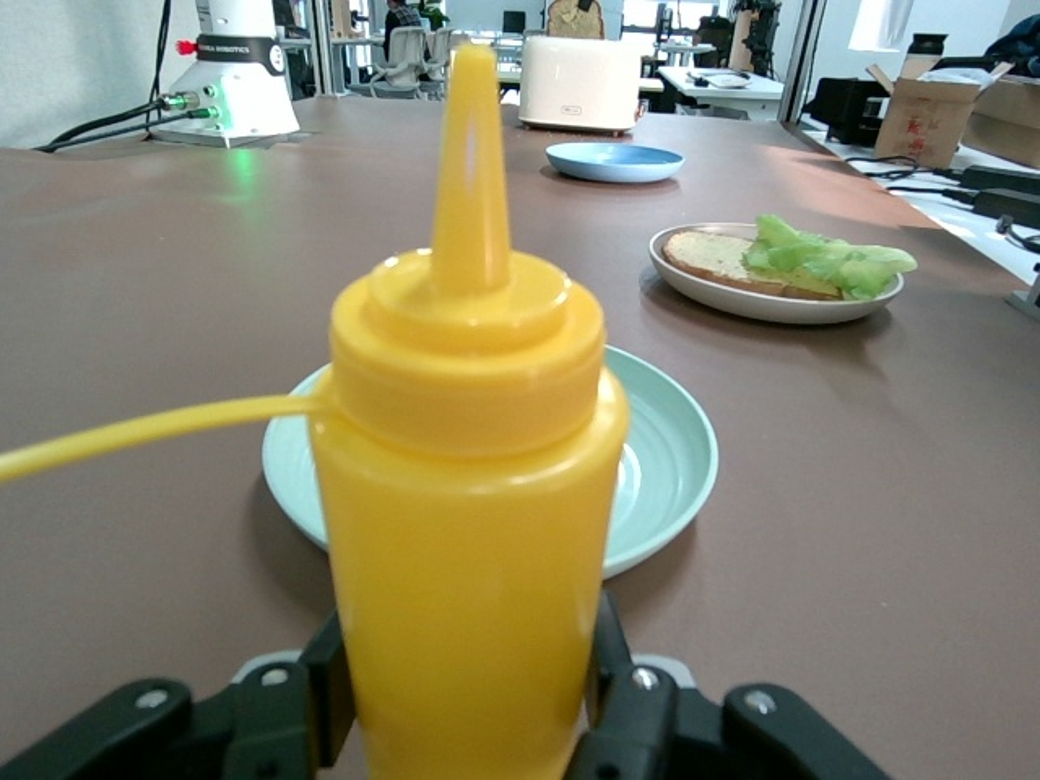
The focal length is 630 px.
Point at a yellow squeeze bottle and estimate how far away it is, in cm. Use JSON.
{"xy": [472, 418], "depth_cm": 7.1}
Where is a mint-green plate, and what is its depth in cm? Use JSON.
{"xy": [670, 462], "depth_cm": 28.7}
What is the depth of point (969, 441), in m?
0.340
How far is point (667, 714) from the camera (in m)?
0.105
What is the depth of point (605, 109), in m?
1.214
